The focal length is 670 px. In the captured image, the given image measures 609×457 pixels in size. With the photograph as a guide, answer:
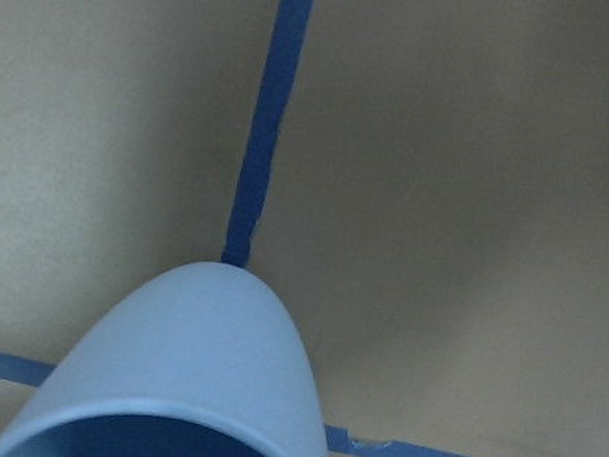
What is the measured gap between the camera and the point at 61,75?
21.5 cm

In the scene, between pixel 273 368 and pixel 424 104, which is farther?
pixel 424 104

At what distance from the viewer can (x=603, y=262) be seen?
0.231 meters

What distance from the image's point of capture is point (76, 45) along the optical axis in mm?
213

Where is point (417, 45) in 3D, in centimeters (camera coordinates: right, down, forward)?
(3.5, -5.8, 21.6)

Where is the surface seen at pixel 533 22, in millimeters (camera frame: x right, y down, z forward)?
(71, -64, 216)

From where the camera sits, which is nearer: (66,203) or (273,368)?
(273,368)

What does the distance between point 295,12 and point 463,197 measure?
8.1 cm

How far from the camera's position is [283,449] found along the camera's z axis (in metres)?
0.131

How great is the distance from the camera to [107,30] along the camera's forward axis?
0.698 feet

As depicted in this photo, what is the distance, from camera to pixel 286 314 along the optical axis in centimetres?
22.6

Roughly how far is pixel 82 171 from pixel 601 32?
0.565ft

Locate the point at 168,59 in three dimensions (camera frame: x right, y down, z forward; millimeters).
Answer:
(-44, -54, 215)

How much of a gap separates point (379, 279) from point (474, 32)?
0.278 feet

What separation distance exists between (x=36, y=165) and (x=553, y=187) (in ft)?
0.564

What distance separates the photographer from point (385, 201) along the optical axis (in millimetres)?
225

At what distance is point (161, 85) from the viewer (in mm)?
216

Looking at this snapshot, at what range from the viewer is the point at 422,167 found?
0.734ft

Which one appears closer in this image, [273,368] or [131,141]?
[273,368]

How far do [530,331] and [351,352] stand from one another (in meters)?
0.063

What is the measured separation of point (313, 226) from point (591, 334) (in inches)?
4.11
